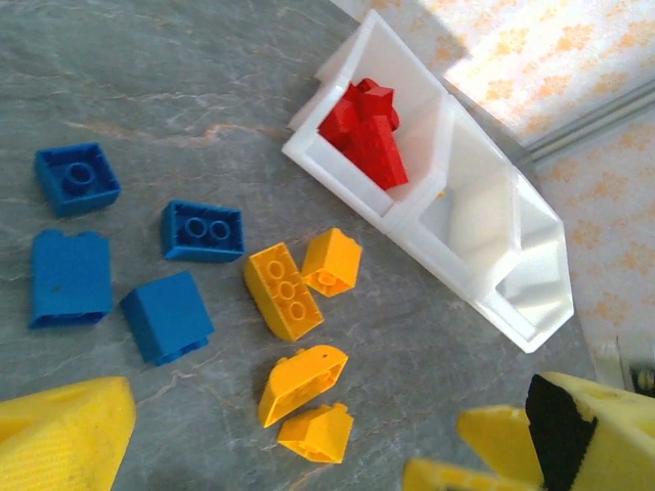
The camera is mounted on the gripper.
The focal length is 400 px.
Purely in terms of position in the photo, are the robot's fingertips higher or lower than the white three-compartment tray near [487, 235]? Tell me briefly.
The robot's fingertips are lower in the photo.
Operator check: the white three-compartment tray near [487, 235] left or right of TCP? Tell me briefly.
Right!
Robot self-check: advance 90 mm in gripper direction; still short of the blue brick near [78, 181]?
Yes.
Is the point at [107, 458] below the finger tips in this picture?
Yes.
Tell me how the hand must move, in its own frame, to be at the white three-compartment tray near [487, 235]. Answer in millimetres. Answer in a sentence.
Go 170 mm to the right, 104 mm down and 324 mm forward.
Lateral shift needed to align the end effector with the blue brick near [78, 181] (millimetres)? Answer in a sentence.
It comes to 142 mm to the left.
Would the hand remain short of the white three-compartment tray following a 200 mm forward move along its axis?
Yes.
